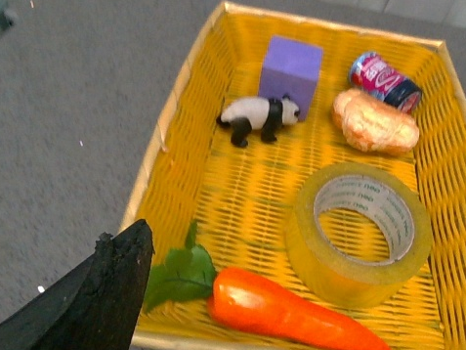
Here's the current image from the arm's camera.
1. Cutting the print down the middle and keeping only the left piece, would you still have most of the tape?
No.
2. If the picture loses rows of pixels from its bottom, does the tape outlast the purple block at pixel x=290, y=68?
No.
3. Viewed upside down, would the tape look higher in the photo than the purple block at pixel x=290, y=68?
Yes.
